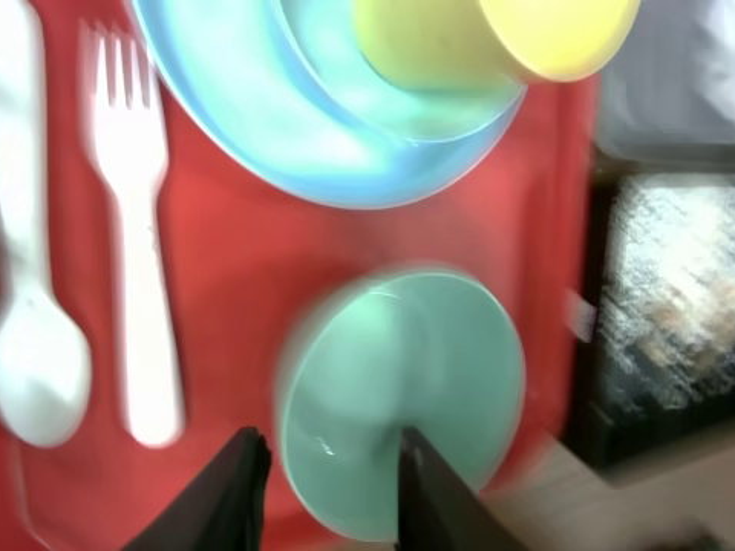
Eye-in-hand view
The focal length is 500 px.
how far ahead of the gripper tips is the white spoon at (19, 308) along its axis
I need it in inches.
Answer: ~3.4 in
Where does the white spoon at (19, 308) sit, left or right, with respect to the gripper?
Answer: left
How far apart sideways are the gripper tips and the blue-green bowl at (424, 400), and in what direction (inches)?
Answer: right: 1.9 in
